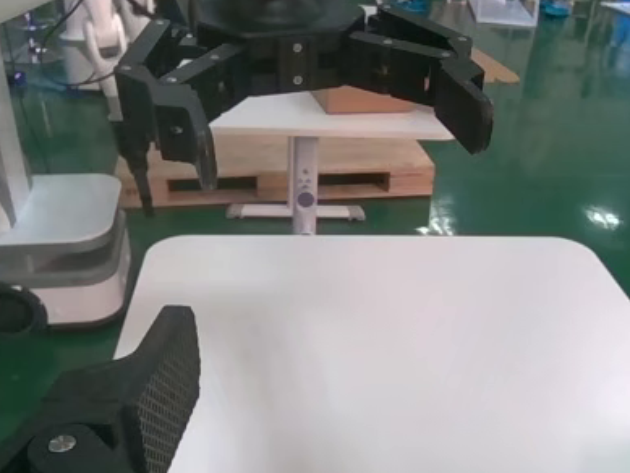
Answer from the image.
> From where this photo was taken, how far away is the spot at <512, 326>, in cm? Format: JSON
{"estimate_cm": 73.6}
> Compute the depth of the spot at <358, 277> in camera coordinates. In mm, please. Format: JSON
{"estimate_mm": 836}
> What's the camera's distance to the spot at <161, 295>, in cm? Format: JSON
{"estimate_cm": 82.0}
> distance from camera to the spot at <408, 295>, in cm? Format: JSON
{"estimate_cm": 79.5}
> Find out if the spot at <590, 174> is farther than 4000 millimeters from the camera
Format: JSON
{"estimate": false}
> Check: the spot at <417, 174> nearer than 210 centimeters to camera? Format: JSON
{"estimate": false}
